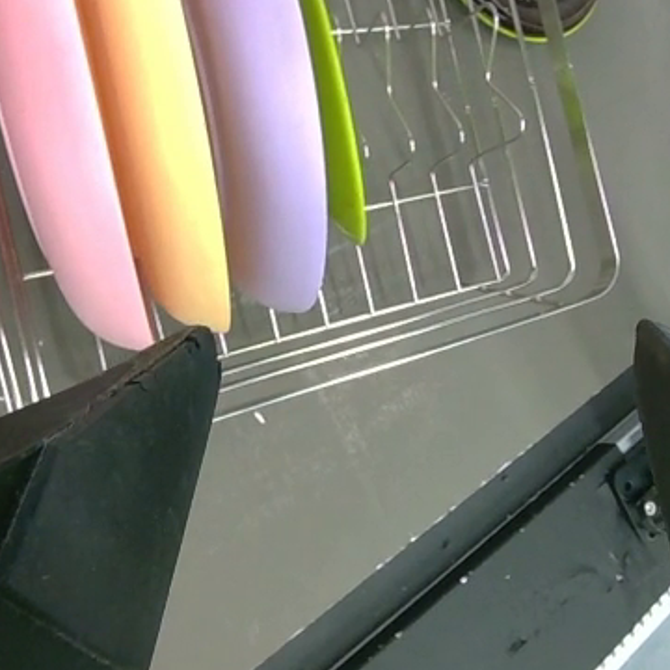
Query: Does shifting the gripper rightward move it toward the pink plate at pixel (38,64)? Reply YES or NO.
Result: NO
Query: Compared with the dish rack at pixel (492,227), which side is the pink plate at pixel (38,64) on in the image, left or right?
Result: left
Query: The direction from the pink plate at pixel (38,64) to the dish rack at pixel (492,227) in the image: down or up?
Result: down
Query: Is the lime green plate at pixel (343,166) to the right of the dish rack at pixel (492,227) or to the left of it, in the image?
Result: left
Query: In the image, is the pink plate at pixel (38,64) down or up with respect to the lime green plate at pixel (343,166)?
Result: up
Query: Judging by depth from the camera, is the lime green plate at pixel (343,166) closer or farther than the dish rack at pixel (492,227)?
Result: closer
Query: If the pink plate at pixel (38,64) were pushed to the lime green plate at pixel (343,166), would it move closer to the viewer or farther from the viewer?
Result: farther
